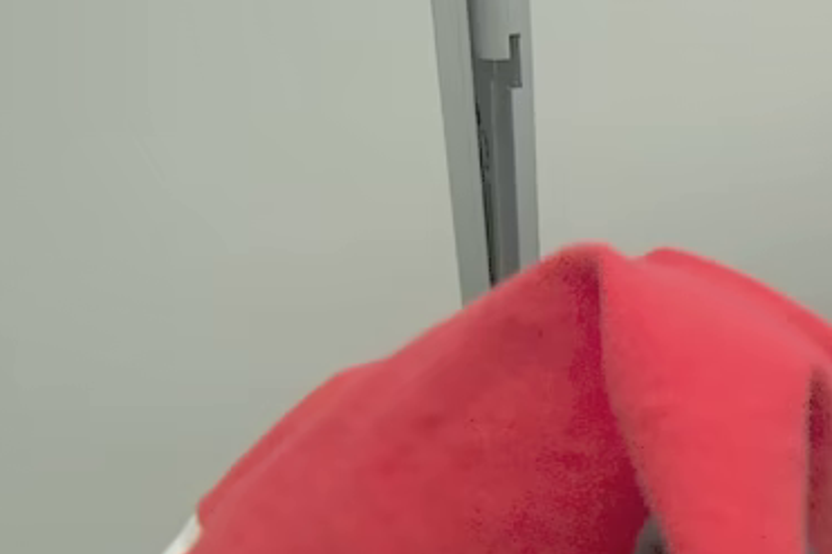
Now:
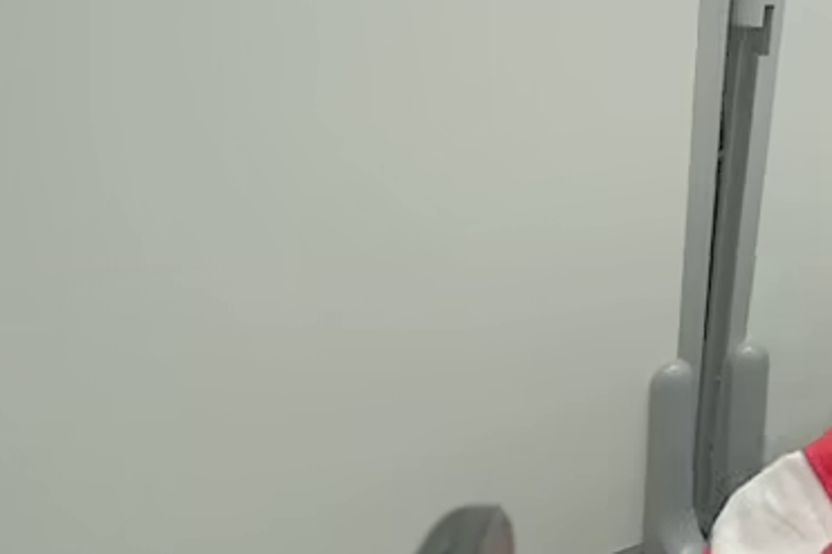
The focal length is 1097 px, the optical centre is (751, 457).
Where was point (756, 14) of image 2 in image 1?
[502, 46]
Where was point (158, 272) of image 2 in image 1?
out of view
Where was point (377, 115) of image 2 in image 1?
[75, 229]
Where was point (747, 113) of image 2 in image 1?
[506, 151]
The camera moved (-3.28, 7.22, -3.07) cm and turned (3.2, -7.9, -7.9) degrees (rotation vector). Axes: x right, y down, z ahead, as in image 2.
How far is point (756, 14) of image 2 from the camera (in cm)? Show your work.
Match in image 1: (502, 46)
Lens distortion: small
With the camera's turn undone = (502, 46) rotated by (-3.2, 7.9, 7.9) degrees = (712, 102)
Disparity in y = 102 - 14 = 88 px
Pixels from centre = 102 - 457 = -355 px
Depth = (focal length * move down - pixels from centre * move ahead) / disparity = (1097 * 7.22 - (-355) * (-3.07)) / 88 = (7920.34 - 1089.85) / 88 = 6830.49 / 88 = 77.6 cm
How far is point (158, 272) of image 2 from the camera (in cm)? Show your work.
Match in image 1: out of view, so can't triangulate
Depth ~ 58.2 cm
